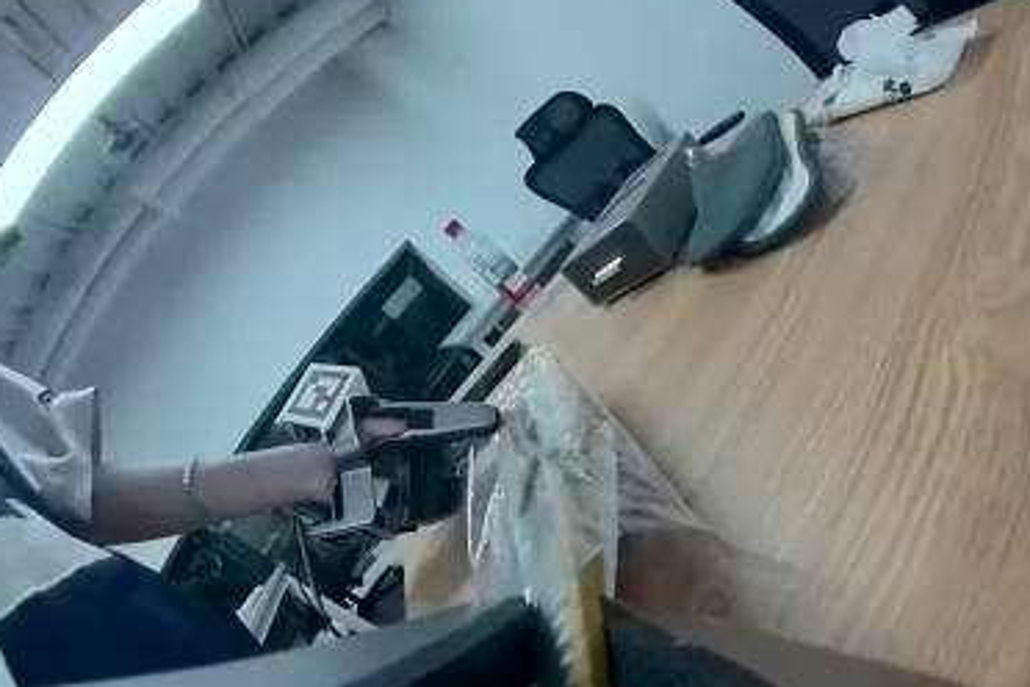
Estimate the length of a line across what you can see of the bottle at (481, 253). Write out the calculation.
Actual span ≈ 20.1 cm
Opposite edges: (450, 222), (525, 296)
Span in pixels = √((525 - 450)² + (296 - 222)²) = 105 px
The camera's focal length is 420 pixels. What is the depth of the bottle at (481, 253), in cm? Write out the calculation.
Distance = focal length × actual span / span in pixels = 420 × 20.1 / 105 = 80.4 cm
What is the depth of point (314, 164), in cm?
229.3
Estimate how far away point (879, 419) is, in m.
0.132
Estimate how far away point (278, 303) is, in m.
2.375
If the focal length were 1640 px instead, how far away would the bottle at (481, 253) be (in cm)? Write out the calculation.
Distance = focal length × actual span / span in pixels = 1640 × 20.1 / 105 = 313.9 cm
